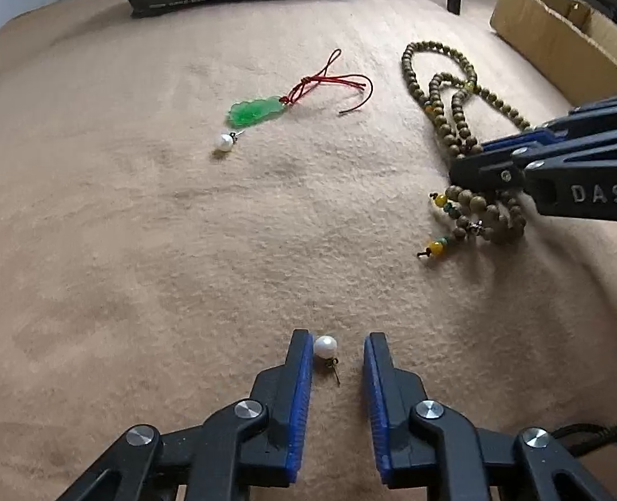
**Is pixel (586,297) more distant from the camera than 60 mm? Yes or no?**
yes

**How far would I have to move to get from pixel (244,47) to pixel (568,51) in a straight line? A rough figure will do.**
That's roughly 254 mm.

**What is the distance between pixel (497,454) and pixel (484,43), measured point to point? A rough figure will do.**
Around 327 mm.

**Guess how far pixel (484,43) is from the lens. A rough figure will do.**
That's 253 mm.

**What's the depth of pixel (244,47) in this frame? A rough figure will do.**
225 mm.

**Say the depth of pixel (497,454). A rough figure will do.**
I'd say 62 mm.

